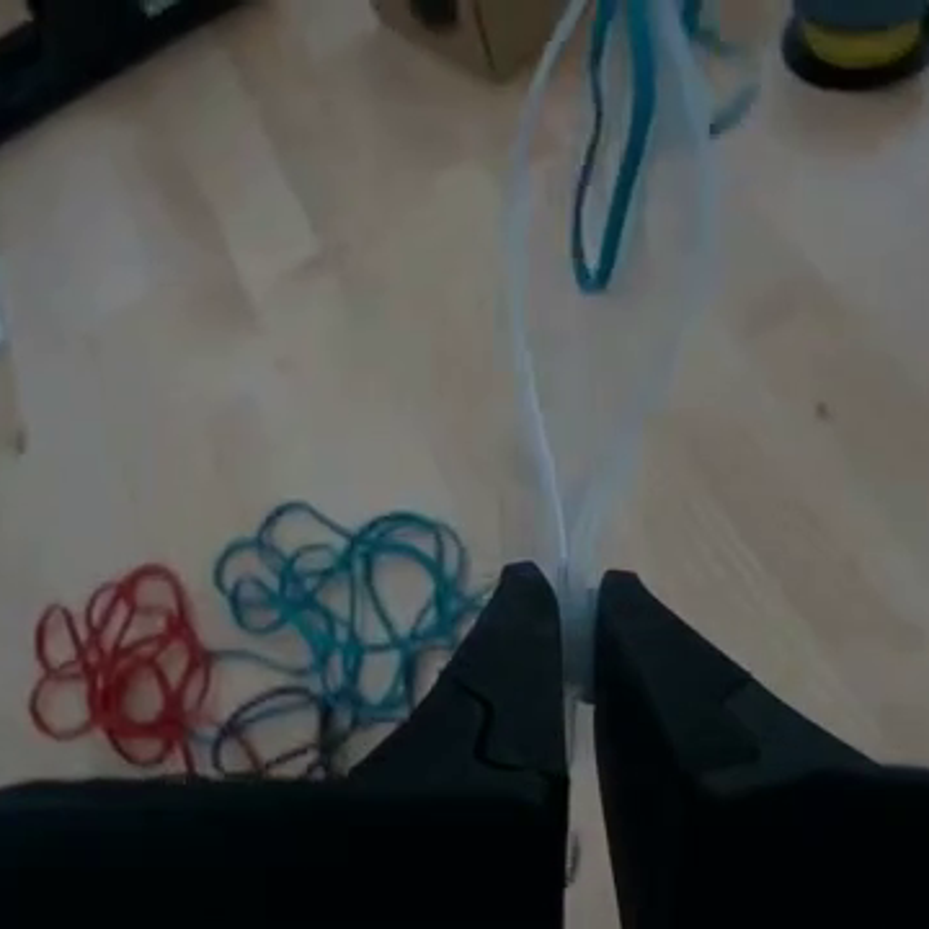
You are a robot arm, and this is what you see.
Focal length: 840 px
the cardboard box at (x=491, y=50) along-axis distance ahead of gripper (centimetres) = 36
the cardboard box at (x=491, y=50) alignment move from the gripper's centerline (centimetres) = left by 1, up by 10
